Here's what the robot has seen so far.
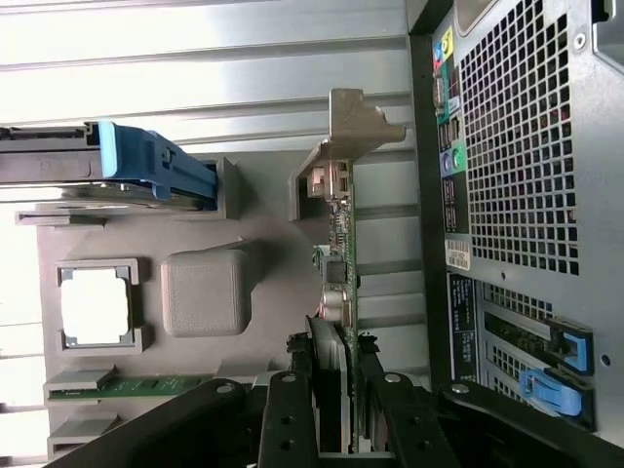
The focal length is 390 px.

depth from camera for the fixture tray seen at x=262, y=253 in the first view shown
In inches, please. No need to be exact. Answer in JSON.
{"answer_in": 11}
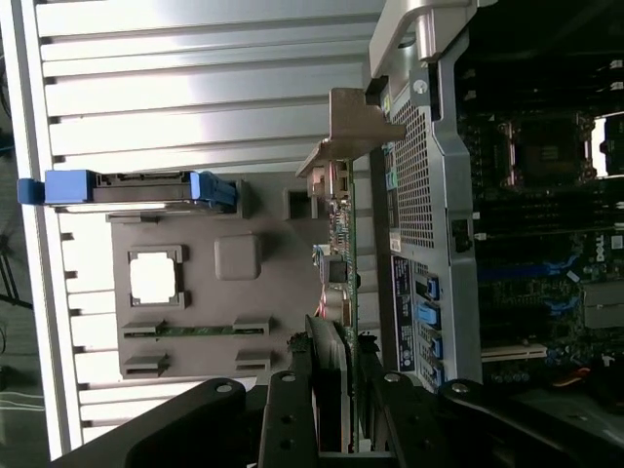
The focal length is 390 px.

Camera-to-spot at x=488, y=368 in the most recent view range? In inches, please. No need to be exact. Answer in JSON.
{"answer_in": 15}
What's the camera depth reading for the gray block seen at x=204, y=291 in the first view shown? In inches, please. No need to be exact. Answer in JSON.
{"answer_in": 5}
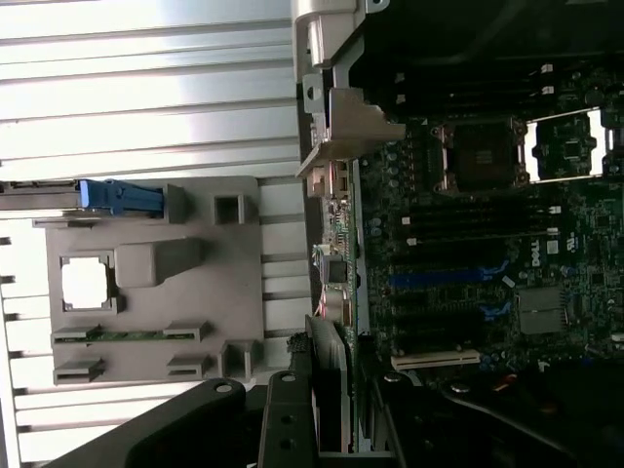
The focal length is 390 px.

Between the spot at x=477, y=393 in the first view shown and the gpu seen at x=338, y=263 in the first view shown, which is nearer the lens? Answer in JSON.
{"answer": "spot at x=477, y=393 in the first view shown"}
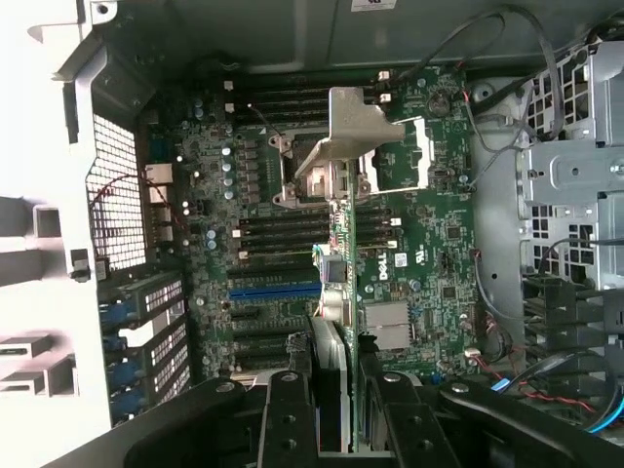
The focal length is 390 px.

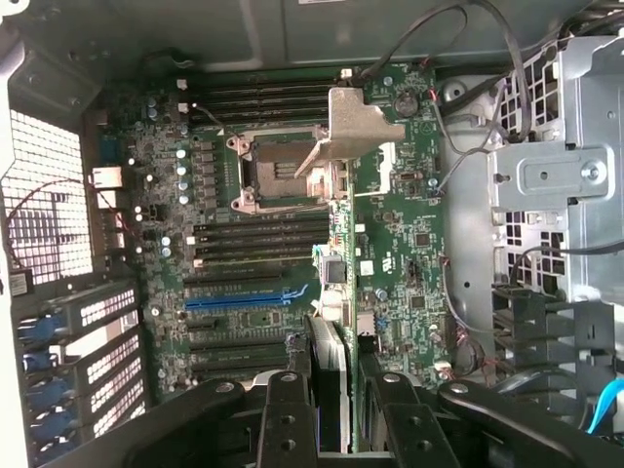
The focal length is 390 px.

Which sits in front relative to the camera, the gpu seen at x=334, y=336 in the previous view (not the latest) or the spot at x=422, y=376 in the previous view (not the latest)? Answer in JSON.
{"answer": "gpu seen at x=334, y=336 in the previous view (not the latest)"}
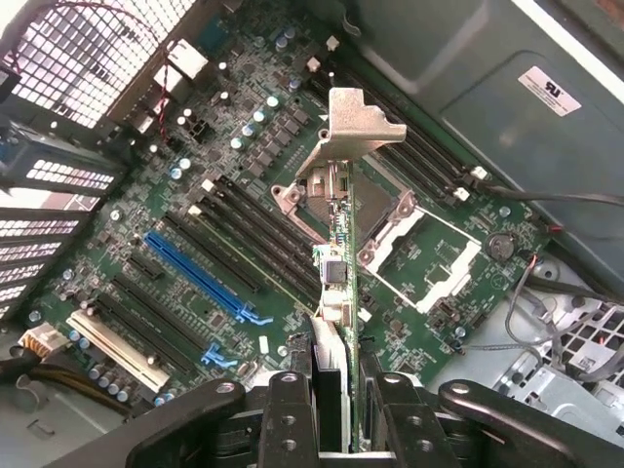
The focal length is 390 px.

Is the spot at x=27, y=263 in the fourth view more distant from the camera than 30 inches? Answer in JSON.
{"answer": false}
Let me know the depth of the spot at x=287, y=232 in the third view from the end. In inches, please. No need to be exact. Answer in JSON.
{"answer_in": 14}
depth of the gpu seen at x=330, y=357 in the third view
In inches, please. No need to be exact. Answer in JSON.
{"answer_in": 5}
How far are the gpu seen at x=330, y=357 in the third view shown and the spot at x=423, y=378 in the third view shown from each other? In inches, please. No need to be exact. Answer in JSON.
{"answer_in": 11}
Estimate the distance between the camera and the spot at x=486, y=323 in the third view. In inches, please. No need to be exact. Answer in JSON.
{"answer_in": 15}
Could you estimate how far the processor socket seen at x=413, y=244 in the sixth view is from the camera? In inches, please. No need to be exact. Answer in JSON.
{"answer_in": 12}
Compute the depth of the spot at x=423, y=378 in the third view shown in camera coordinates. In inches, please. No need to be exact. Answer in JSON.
{"answer_in": 15}
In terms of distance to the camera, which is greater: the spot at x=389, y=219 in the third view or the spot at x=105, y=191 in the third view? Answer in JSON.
{"answer": "spot at x=389, y=219 in the third view"}
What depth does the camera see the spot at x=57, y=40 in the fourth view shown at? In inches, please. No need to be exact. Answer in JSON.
{"answer_in": 9}
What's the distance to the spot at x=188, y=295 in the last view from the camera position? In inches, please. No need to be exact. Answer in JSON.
{"answer_in": 12}
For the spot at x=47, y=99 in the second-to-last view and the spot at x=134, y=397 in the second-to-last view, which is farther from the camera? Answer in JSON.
{"answer": "spot at x=134, y=397 in the second-to-last view"}
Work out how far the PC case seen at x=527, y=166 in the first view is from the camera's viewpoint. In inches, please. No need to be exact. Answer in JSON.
{"answer_in": 6}
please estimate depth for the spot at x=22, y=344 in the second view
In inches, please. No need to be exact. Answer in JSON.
{"answer_in": 52}
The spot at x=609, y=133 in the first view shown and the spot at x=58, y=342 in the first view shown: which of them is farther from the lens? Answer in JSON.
{"answer": "spot at x=58, y=342 in the first view shown"}
